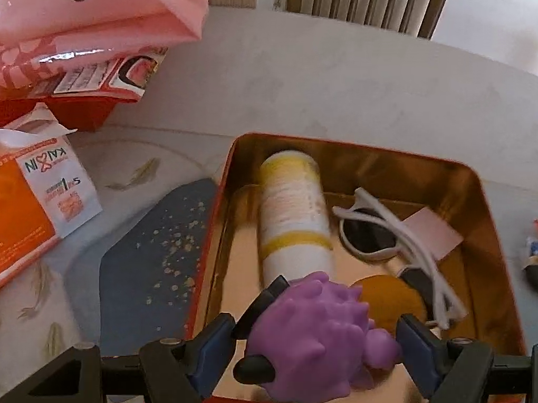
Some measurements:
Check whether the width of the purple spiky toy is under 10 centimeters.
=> Yes.
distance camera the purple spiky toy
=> Approximately 12.3 centimeters.
